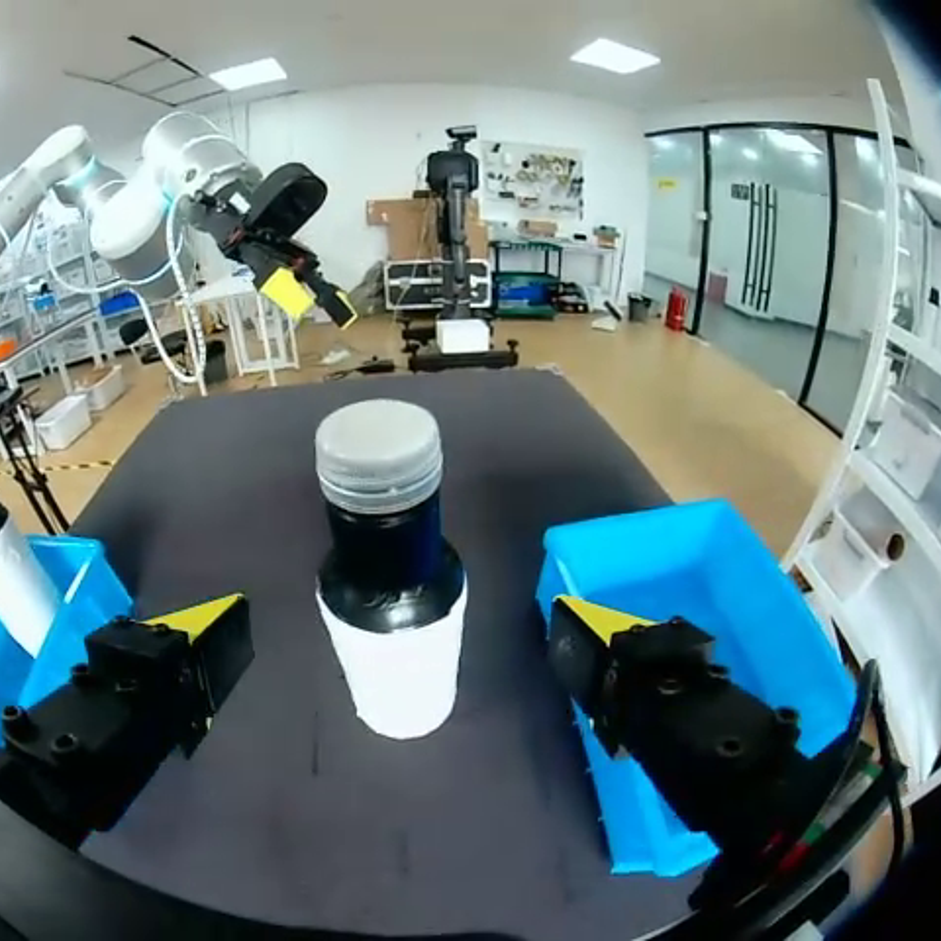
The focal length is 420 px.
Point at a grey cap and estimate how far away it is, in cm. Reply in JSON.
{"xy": [377, 449], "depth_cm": 12.0}
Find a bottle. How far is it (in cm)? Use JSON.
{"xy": [391, 593], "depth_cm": 14.2}
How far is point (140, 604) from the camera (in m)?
0.284
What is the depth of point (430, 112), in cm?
303.3
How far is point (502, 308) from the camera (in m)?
3.593
